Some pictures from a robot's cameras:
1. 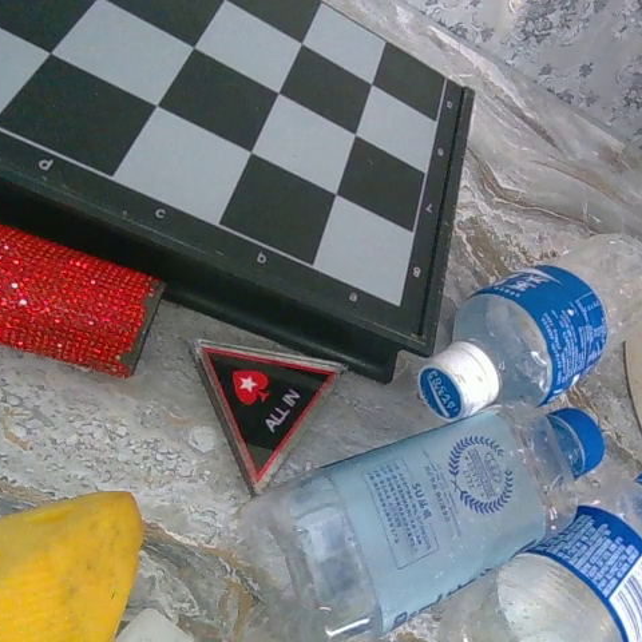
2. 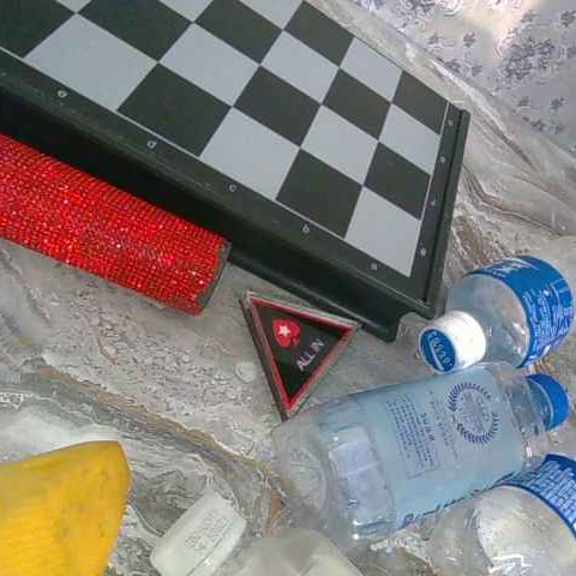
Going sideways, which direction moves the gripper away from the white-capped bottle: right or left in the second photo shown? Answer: left
